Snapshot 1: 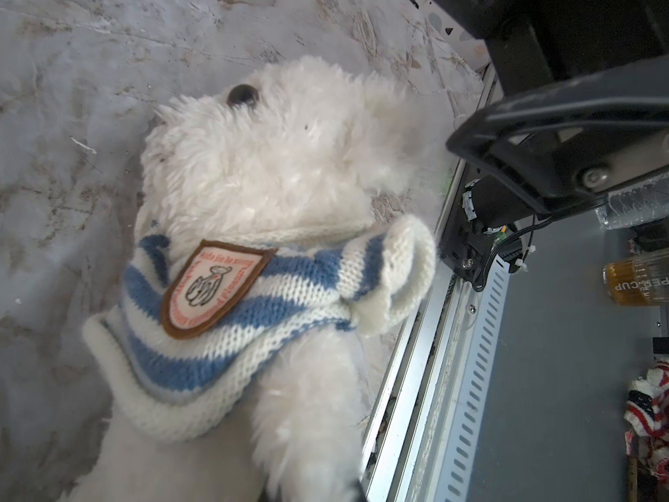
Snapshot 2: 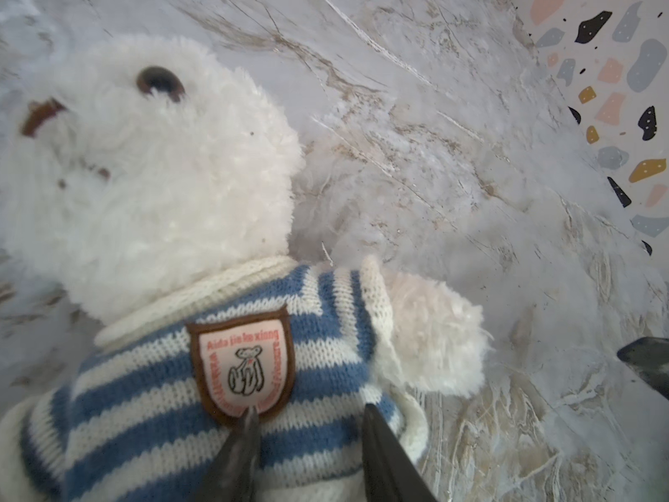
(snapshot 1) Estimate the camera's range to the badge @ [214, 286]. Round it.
9 centimetres.

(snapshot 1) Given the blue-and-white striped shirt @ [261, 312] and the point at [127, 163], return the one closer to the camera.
The blue-and-white striped shirt @ [261, 312].

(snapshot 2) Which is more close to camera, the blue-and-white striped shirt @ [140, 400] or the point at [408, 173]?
The blue-and-white striped shirt @ [140, 400].

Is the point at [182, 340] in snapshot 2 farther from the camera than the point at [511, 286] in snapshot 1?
No.

